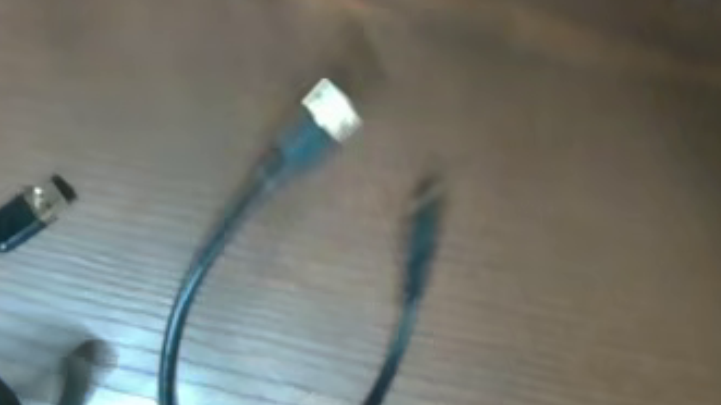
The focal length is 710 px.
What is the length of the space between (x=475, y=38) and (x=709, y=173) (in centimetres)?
11.4

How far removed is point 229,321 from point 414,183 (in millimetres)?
94

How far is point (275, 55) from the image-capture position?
0.286 m

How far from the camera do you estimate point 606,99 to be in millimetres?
297

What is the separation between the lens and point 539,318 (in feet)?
0.965

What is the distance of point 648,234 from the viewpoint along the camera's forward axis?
298 millimetres

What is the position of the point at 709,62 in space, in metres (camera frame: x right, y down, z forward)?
(0.145, -0.058, 0.300)

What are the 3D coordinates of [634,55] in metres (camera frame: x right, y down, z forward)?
(0.113, -0.060, 0.298)

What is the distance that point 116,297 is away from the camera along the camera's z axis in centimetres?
28.1

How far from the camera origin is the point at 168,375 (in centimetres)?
28.2

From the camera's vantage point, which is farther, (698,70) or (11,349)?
(698,70)

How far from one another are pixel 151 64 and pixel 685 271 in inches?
9.29

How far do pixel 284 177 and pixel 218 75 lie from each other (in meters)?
0.048

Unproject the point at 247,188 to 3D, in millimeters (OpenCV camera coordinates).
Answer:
(-45, -5, 285)

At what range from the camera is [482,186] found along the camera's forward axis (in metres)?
0.293

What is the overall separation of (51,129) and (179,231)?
6.3 centimetres

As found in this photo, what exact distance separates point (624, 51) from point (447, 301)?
0.126 metres

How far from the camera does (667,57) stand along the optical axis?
299 mm

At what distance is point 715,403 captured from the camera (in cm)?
30.0
